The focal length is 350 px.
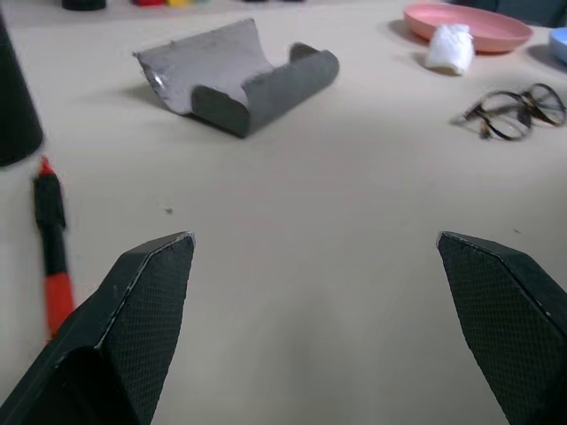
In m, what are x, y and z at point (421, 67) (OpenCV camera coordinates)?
(0.167, -0.179, 0.419)

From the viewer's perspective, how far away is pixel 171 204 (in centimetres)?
19.1

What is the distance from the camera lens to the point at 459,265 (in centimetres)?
9.0

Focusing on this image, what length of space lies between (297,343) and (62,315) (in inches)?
3.59

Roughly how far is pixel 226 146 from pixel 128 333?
20.0cm

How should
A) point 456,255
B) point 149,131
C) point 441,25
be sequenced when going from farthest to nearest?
point 441,25
point 149,131
point 456,255

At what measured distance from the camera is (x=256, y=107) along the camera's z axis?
0.257 meters

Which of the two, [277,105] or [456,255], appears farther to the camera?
[277,105]

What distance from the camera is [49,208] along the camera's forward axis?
17.6 centimetres

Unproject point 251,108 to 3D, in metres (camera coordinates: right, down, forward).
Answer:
(-0.022, -0.077, 0.252)

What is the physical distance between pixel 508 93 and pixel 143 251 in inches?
15.37

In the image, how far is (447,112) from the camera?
318 millimetres

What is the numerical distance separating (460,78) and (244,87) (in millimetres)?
276

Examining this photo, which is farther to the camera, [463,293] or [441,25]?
[441,25]

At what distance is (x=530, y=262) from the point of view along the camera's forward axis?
7.2 cm

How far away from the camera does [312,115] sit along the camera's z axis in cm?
29.3

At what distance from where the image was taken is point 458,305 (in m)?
0.092

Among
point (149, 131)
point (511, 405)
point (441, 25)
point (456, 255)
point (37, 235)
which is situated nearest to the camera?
point (511, 405)

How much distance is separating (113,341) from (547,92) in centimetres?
45.6

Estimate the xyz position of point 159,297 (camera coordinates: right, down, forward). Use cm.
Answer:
(-2.6, 1.7, 7.6)

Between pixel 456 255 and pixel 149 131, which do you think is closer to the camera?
pixel 456 255

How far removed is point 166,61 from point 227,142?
0.110 meters

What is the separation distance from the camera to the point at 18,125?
0.696 feet
